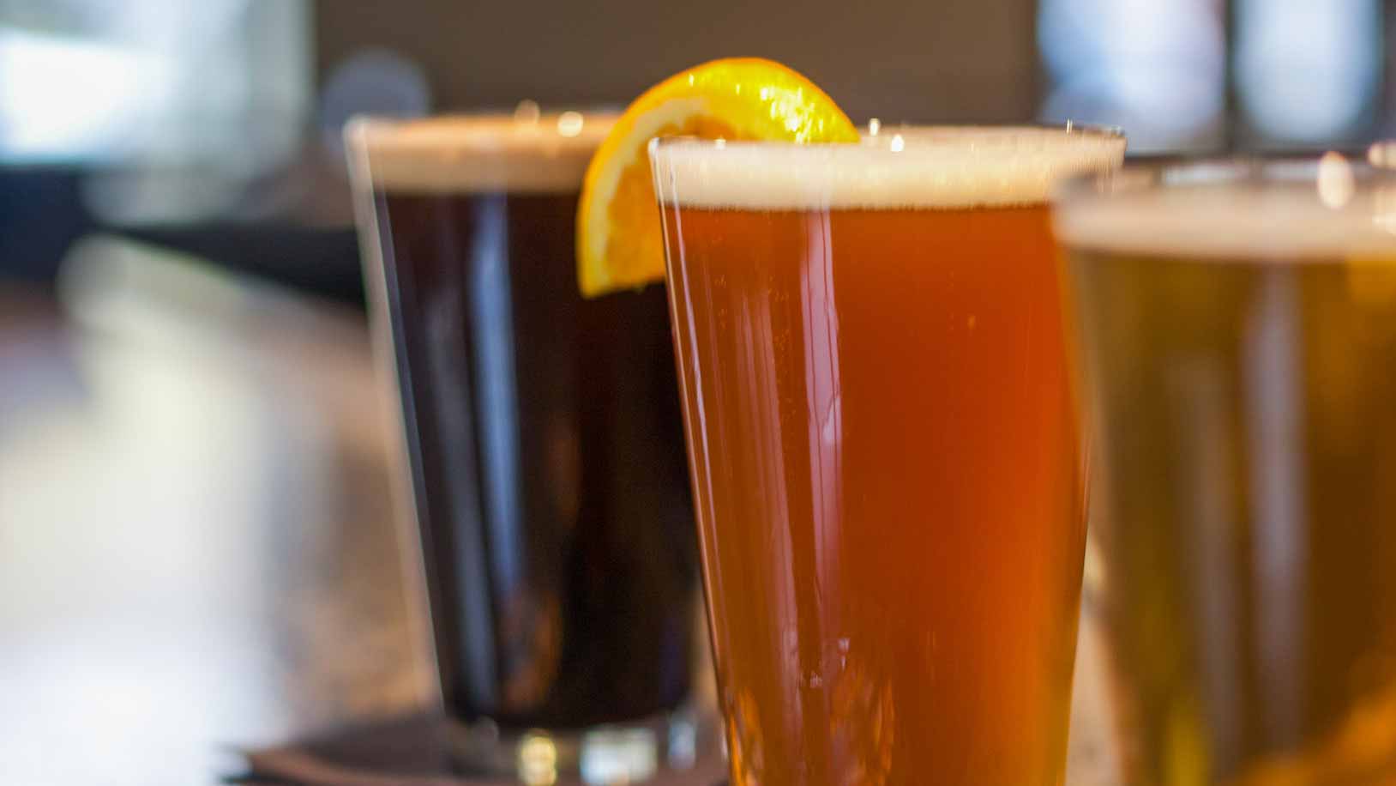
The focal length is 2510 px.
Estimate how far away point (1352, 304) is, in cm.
32.6
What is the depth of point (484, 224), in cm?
51.1
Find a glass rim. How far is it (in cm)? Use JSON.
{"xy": [1391, 172], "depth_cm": 33.3}
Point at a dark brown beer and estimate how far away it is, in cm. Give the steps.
Position in the image: (534, 432)
Edges: (460, 119), (597, 721)
Apparent size = √((597 − 460)² + (721 − 119)²) = 617 px
Actual size ≈ 13.0 cm
Distance from the camera = focal length × actual size ÷ apparent size = 2510 × 13.0 ÷ 617 = 52.9 cm
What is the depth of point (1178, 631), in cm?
34.4
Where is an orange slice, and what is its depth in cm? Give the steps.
Position in the image: (685, 114)
Edges: (578, 244), (791, 69)
Apparent size = √((791 − 578)² + (244 − 69)²) = 276 px
Actual size ≈ 5.0 cm
Distance from the camera = focal length × actual size ÷ apparent size = 2510 × 5.0 ÷ 276 = 45.5 cm
